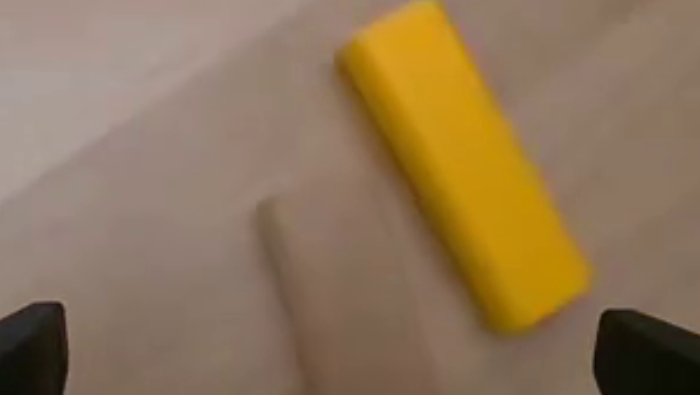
The tan block at (362, 370) lies at roughly 17.6 cm from the camera.
Of the pair the yellow block at (468, 161) and the point at (621, 146), the one farther out is the point at (621, 146).
From where the picture was taken, the point at (475, 318) is about 18.6 cm away.
The point at (207, 111) lies at roughly 17.4 cm from the camera.
